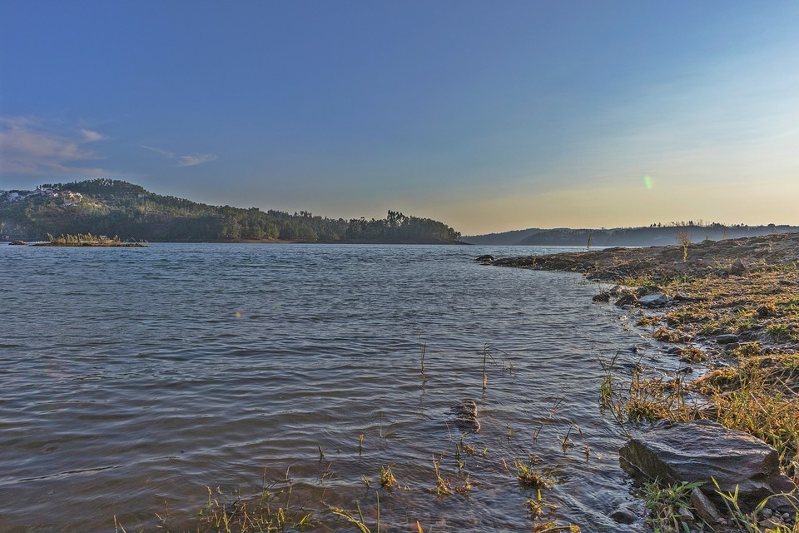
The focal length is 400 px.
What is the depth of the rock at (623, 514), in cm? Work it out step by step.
Endpoints: (610, 517), (637, 517)
True size: about 26.2 cm
Size in the image = 637 - 610 = 27 px
Depth = focal length * true size / size in the image = 400 * 26.2 / 27 = 388.1 cm
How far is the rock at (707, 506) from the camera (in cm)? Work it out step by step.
Endpoints: (691, 492), (718, 522)
True size: about 36.7 cm
Size in the image = sqrt((718 - 691)^2 + (522 - 492)^2) = 40 px
Depth = focal length * true size / size in the image = 400 * 36.7 / 40 = 367.0 cm
